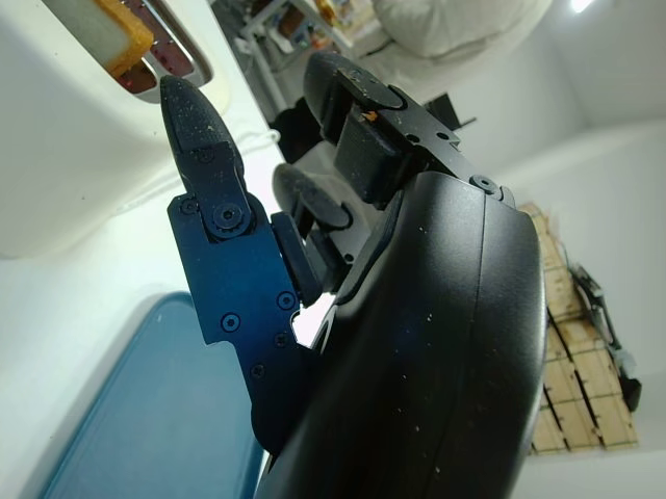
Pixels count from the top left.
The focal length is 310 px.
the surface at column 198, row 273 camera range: 7.3 cm.
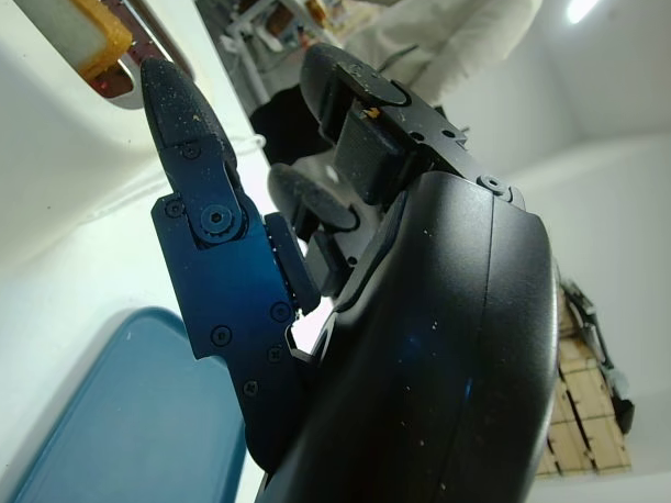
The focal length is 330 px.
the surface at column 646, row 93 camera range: 268.5 cm.
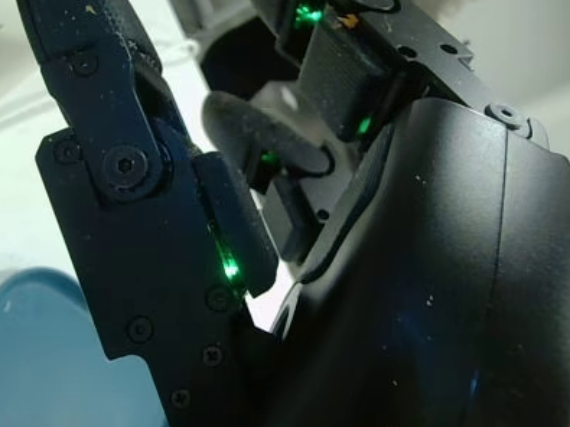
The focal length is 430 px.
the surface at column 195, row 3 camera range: 238.6 cm.
